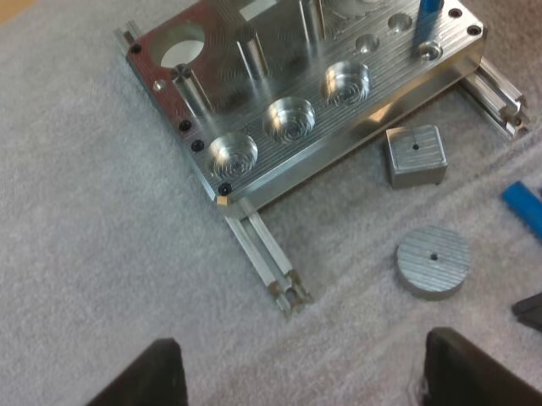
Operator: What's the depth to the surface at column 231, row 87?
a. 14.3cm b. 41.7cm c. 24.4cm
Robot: b
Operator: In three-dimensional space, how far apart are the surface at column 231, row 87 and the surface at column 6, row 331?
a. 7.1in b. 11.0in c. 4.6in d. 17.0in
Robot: b
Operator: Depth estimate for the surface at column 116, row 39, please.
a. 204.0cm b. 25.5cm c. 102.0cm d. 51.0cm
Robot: d
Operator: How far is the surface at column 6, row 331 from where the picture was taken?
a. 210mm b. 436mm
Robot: b
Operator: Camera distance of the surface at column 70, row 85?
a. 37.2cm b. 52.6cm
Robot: b
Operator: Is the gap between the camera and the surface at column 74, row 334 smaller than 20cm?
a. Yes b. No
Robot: b
